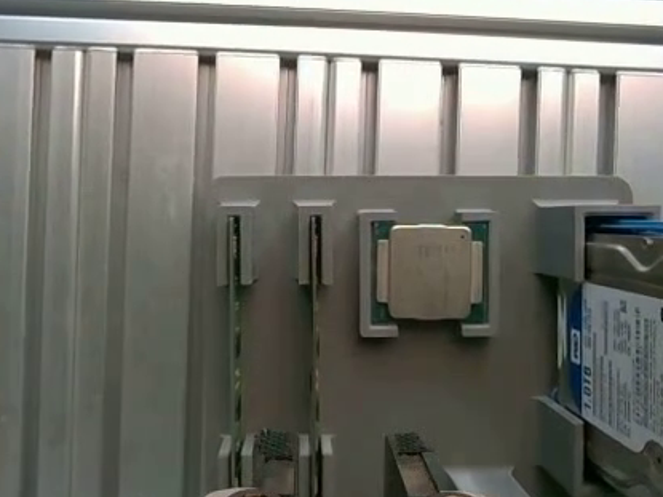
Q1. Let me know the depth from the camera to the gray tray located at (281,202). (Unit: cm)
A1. 29.9cm.

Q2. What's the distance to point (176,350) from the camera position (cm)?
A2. 30.5cm.

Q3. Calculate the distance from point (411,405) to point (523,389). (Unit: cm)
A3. 5.5cm.

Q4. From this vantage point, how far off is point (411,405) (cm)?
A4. 30.6cm.

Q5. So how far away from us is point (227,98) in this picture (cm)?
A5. 30.2cm.

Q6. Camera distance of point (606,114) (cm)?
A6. 31.9cm.

